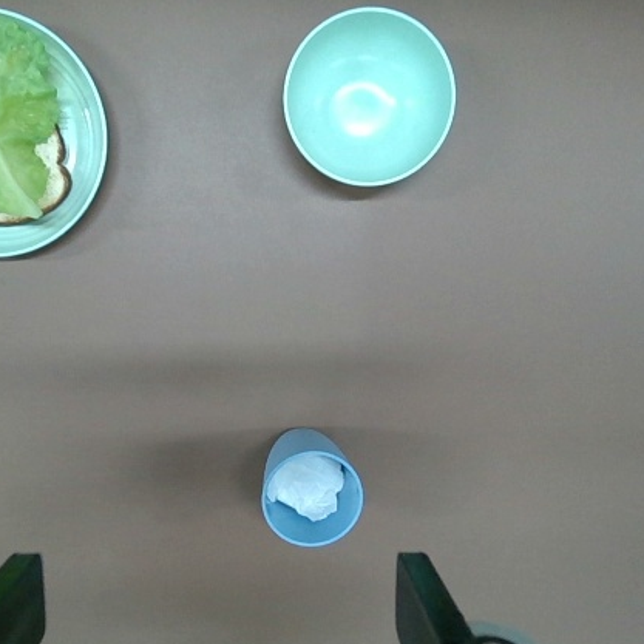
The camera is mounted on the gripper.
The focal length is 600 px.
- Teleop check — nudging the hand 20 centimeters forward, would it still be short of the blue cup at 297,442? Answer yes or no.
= yes
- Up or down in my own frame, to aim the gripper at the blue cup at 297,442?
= down
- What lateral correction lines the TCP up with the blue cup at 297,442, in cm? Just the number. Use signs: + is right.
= 4.2
